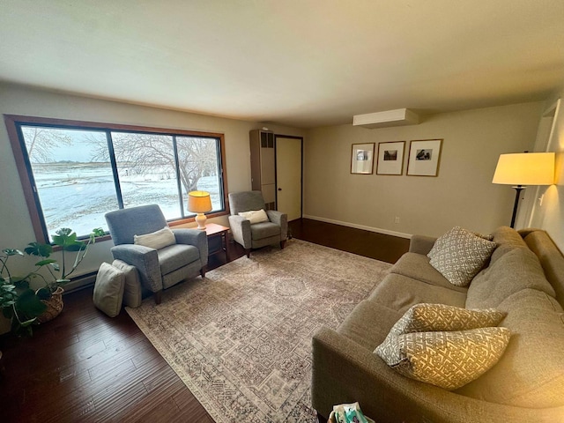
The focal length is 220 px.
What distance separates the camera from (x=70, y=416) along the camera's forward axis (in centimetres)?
128

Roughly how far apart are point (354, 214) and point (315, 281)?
2.51 metres

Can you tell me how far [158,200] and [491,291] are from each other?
3.68 metres

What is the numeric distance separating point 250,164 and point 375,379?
3812 millimetres

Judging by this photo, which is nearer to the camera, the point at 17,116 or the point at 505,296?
the point at 505,296

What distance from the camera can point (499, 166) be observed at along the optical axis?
2.18 m

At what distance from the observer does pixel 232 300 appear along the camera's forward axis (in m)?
2.32

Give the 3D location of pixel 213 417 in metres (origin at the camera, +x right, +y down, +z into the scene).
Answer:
(-0.40, 1.20, 1.26)

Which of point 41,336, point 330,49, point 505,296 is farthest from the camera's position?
point 41,336

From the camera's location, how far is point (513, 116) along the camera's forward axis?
296 centimetres

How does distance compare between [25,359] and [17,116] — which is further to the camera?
[17,116]

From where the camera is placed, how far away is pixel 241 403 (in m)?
1.33

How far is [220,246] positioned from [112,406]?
241 centimetres

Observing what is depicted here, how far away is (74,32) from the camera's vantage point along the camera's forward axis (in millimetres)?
1221

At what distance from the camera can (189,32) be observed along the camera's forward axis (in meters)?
1.25

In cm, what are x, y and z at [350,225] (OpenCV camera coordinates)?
(152, 30, 483)

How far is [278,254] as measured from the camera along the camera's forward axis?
3.45 meters

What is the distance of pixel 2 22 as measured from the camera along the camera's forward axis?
3.63ft

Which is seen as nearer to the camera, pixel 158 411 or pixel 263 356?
pixel 158 411

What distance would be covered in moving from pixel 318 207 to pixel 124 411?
15.2 feet

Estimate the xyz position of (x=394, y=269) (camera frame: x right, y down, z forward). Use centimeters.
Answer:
(105, 54, 202)

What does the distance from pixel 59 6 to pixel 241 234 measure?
267 centimetres

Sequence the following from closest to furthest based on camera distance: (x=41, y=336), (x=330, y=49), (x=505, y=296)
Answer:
1. (x=505, y=296)
2. (x=330, y=49)
3. (x=41, y=336)
